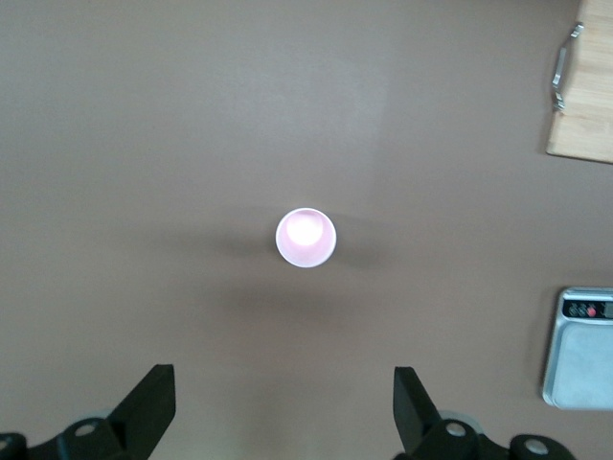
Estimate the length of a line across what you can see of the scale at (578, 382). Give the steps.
Real size ≈ 20.2 cm
Opposite edges: (577, 287), (577, 408)
Size in the image = 408 − 287 = 121 px
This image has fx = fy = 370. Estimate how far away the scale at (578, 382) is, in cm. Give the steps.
Depth = focal length × real size ÷ size in the image = 370 × 20.2 ÷ 121 = 61.8 cm
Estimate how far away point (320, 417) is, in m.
0.610
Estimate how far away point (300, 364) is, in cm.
58.9
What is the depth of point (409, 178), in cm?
54.1
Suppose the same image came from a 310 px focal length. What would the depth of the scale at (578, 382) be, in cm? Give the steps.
Depth = focal length × real size ÷ size in the image = 310 × 20.2 ÷ 121 = 51.8 cm
